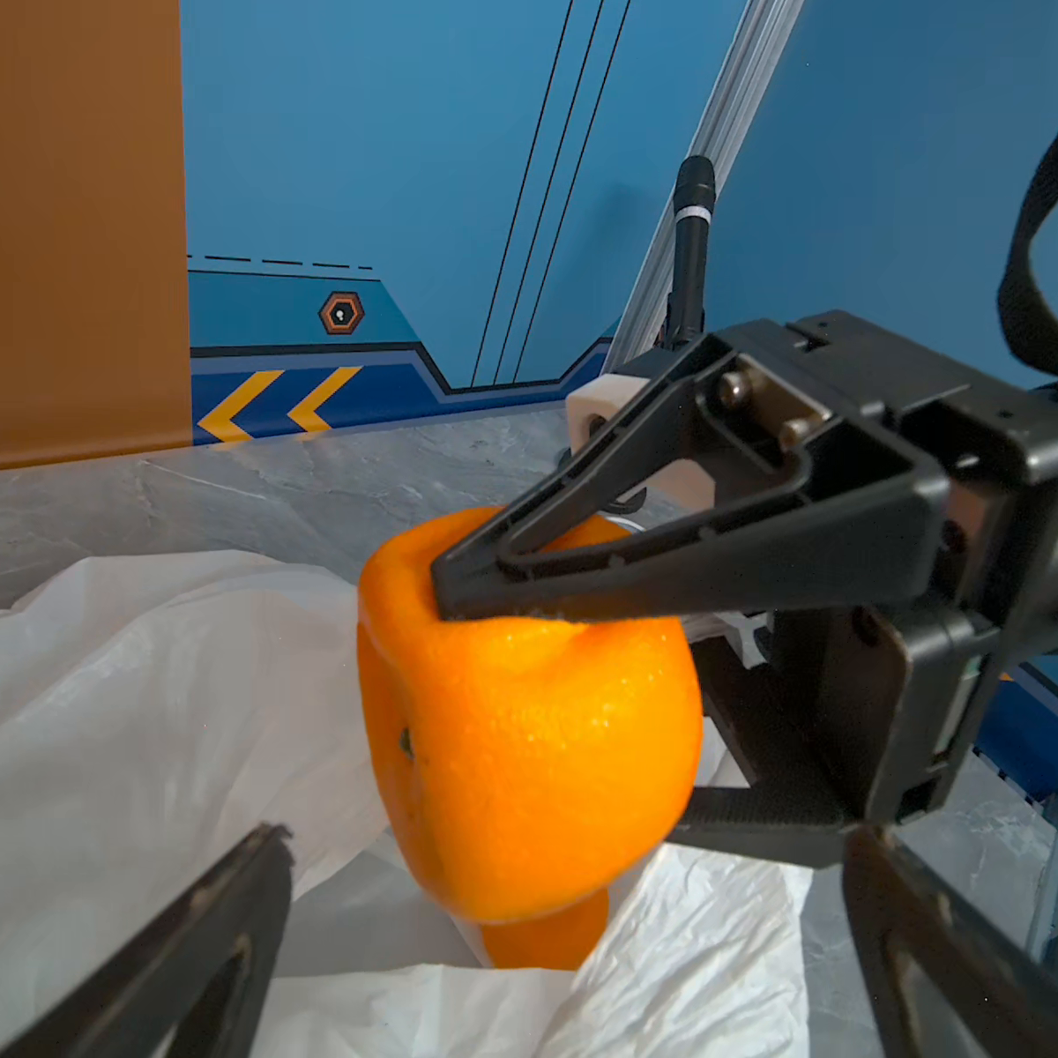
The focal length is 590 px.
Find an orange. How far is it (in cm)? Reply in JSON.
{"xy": [533, 725], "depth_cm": 9.5}
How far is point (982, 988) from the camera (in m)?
0.06
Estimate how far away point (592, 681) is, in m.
0.10
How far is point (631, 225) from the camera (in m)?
0.78
